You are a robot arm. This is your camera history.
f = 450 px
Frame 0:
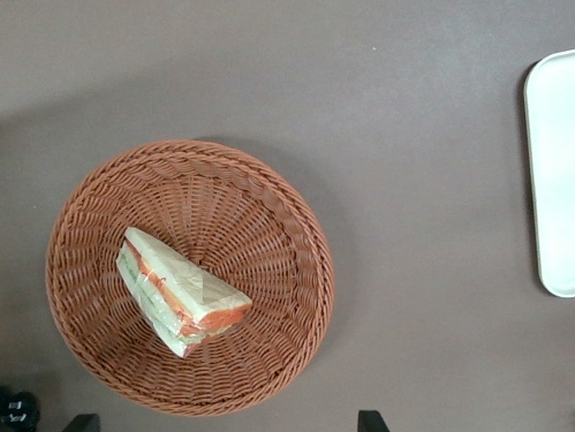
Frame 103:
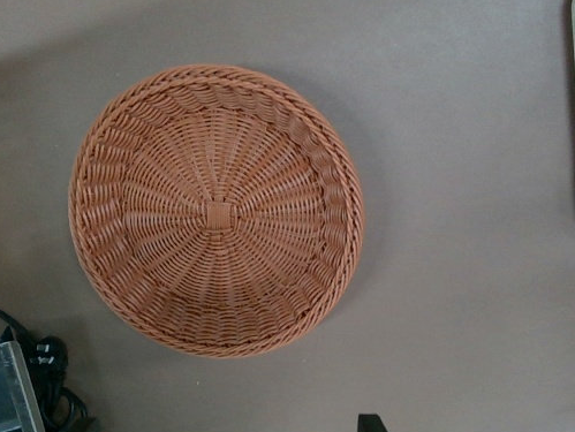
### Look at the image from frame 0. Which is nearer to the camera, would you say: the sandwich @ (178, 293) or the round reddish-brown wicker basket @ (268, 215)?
the sandwich

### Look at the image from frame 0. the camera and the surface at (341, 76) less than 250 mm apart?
no

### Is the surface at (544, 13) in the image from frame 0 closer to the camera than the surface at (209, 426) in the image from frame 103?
yes

